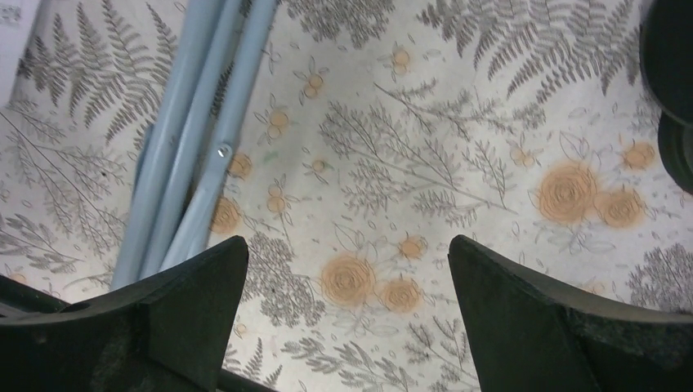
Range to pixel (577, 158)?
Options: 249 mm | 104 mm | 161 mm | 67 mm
249 mm
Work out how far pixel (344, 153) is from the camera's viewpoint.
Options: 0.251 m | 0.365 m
0.251 m
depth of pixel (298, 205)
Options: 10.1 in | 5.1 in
10.1 in
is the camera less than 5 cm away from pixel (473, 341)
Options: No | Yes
No
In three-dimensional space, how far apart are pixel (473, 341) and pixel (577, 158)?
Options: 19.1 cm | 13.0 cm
19.1 cm
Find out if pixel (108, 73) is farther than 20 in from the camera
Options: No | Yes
No
